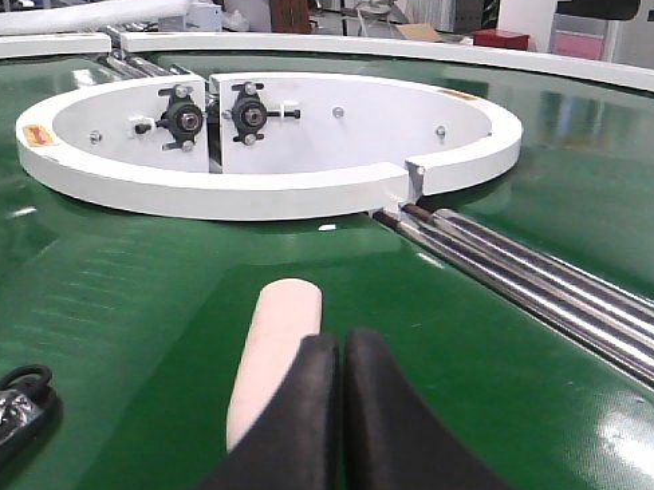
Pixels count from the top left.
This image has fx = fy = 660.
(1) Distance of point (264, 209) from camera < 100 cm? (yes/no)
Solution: yes
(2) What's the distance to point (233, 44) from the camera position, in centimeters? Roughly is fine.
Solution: approximately 162 cm
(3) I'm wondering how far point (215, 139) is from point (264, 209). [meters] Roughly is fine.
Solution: approximately 0.54 m
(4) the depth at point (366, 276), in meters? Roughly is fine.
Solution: approximately 0.54 m
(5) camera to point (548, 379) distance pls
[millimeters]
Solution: approximately 417 mm
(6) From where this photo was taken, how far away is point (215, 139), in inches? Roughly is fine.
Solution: approximately 44 in
